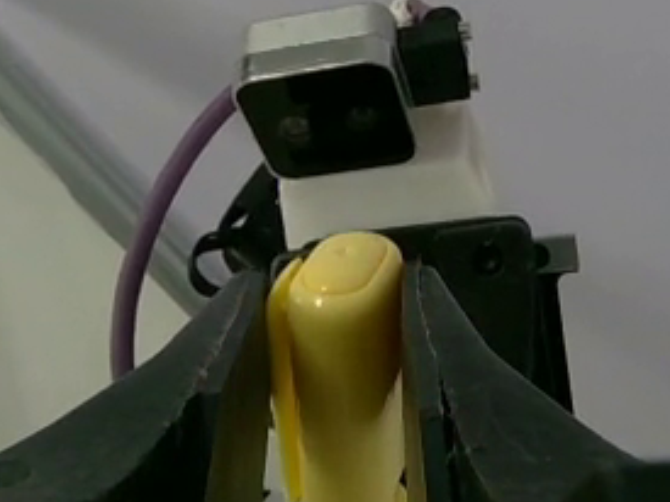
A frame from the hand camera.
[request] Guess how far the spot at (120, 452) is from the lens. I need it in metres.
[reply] Looks like 0.081 metres.
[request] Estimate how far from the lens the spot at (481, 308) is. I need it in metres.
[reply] Roughly 0.235 metres.
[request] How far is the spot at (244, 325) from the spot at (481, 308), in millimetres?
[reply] ~126 millimetres
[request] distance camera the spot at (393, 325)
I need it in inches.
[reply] 5.3 inches or so.
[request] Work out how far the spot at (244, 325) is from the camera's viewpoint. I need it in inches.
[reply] It's roughly 4.6 inches from the lens.
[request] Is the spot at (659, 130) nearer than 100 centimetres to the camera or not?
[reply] yes
